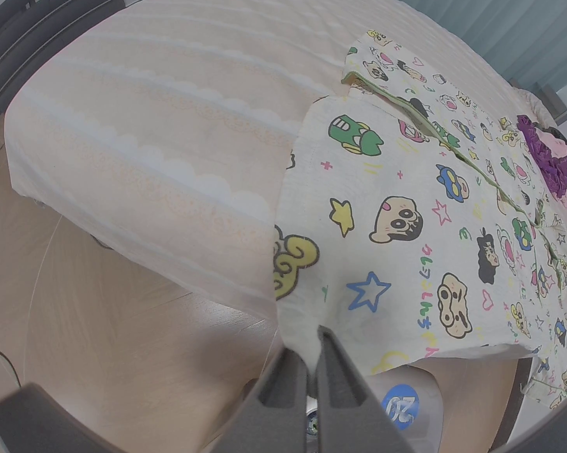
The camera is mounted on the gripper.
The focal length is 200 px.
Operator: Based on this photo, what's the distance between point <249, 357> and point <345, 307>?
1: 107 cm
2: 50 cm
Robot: 2
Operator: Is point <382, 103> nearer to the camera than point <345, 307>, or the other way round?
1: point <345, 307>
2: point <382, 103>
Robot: 1
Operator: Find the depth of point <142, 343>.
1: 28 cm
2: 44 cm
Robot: 2
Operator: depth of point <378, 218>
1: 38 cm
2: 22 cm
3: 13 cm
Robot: 3
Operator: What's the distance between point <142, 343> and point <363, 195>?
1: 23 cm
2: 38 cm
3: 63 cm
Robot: 3
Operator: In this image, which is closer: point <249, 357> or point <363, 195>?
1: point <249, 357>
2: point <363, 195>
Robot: 2
